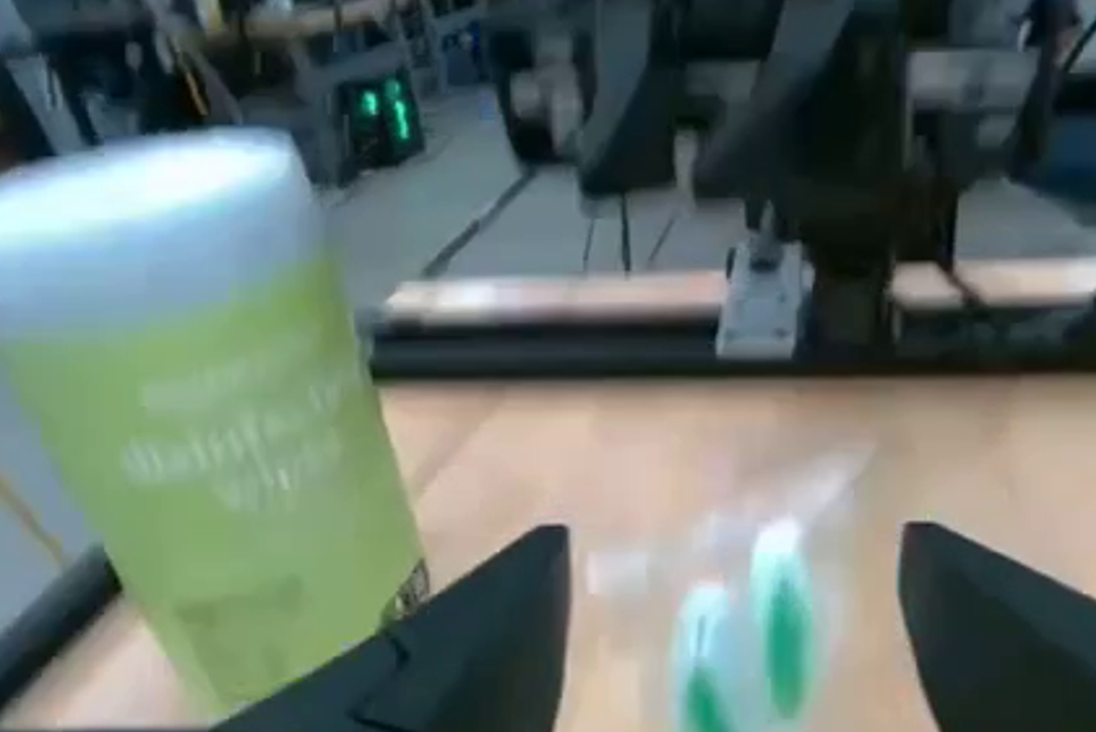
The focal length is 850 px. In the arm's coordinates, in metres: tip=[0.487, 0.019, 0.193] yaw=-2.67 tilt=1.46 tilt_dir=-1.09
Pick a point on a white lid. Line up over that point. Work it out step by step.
White lid: pixel (121, 235)
Spot straight below the gripper: below the image
Error right in the image ≈ -0.154 m
Error up in the image ≈ 0.134 m
Image right, in the arm's axes = (cos(yaw), sin(yaw)) = (cos(-2.67), sin(-2.67)) = (-0.891, -0.454)
Image up, in the arm's axes = (-sin(yaw), cos(yaw)) = (0.454, -0.891)
Move = error right × image right + error up × image up = -0.154 × (-0.891, -0.454) + 0.134 × (0.454, -0.891) = (0.198, -0.049) m
Target = tip + move = (0.487, 0.019) + (0.198, -0.049) = (0.685, -0.030) m
Distance to move = √(0.198² + (-0.049)²) = 0.204 m
Already lined up (within 0.02 m)? 0.204 ≥ 0.02, so no
